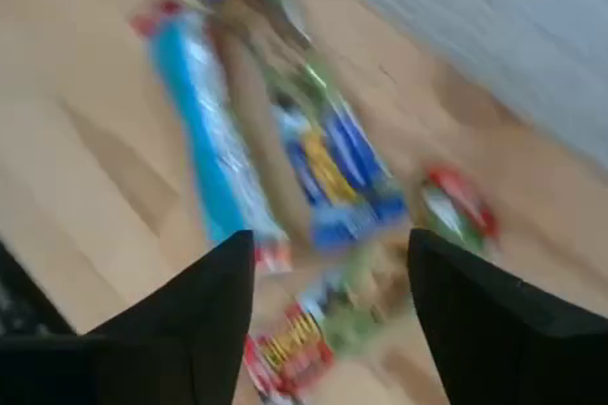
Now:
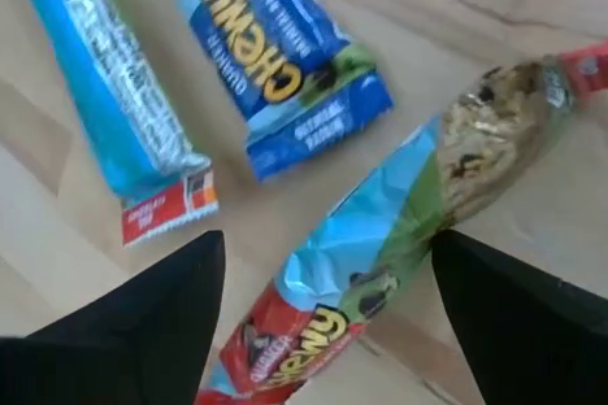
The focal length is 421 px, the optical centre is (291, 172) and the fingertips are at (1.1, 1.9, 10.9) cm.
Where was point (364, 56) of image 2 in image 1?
[394, 185]
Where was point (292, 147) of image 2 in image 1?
[342, 233]
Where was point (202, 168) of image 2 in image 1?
[280, 237]
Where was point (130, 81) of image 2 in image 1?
[240, 174]
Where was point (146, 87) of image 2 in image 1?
[250, 180]
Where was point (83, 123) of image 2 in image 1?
[202, 196]
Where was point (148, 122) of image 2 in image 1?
[247, 202]
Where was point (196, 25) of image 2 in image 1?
[289, 148]
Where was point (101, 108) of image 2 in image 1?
[218, 189]
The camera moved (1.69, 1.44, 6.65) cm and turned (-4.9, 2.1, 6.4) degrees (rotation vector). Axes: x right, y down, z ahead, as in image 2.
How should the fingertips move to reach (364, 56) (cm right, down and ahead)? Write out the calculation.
Same point in image 1: (394, 185)
Lens distortion: small
With the camera's turn undone = (394, 185) rotated by (4.9, -2.1, -6.4) degrees = (377, 138)
Parallax in y = 138 - 56 = 82 px
Pixels from centre = 138 - 172 = -34 px
Depth = (focal length * move down - pixels from centre * move ahead) / parallax = (421 * 1.44 - (-34) * 6.65) / 82 = (606.24 - (-226.1)) / 82 = 832.34 / 82 = 10.2 cm
Right of the camera = (x - centre x) * depth / focal length = (364 - 291) * 10.2 / 421 = 1.8 cm
Down from the camera = (y - centre y) * depth / focal length = (56 - 172) * 10.2 / 421 = -2.8 cm
Offset = (right, down, depth) - fingertips = (1.8, -2.8, 10.2) - (1.1, 1.9, 10.9) = (0.7, -4.7, -0.7) cm
Between the fingers? no
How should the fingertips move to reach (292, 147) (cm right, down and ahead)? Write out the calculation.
Same point in image 1: (342, 233)
Lens distortion: small
With the camera's turn undone = (342, 233) rotated by (4.9, -2.1, -6.4) degrees = (330, 191)
Parallax in y = 191 - 147 = 44 px
Pixels from centre = 191 - 172 = 19 px
Depth = (focal length * move down - pixels from centre * move ahead) / parallax = (421 * 1.44 - 19 * 6.65) / 44 = (606.24 - 126.35) / 44 = 479.89 / 44 = 10.9 cm
Right of the camera = (x - centre x) * depth / focal length = (292 - 291) * 10.9 / 421 = 0.0 cm
Down from the camera = (y - centre y) * depth / focal length = (147 - 172) * 10.9 / 421 = -0.6 cm
Offset = (right, down, depth) - fingertips = (0.0, -0.6, 10.9) - (1.1, 1.9, 10.9) = (-1.1, -2.5, 0.0) cm
Between the fingers? no
